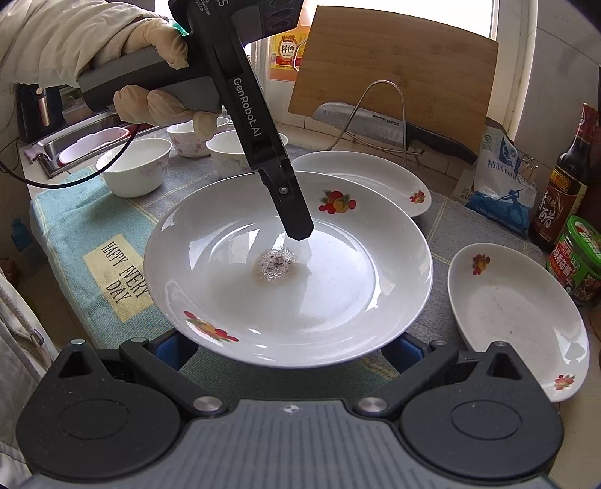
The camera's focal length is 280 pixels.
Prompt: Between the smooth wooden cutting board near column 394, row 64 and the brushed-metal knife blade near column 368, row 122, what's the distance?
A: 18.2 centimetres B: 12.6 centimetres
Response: B

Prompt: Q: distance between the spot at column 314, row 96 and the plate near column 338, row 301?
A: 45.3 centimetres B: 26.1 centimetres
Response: A

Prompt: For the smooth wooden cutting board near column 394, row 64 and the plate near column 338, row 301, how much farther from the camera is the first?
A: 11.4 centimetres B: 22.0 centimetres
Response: B

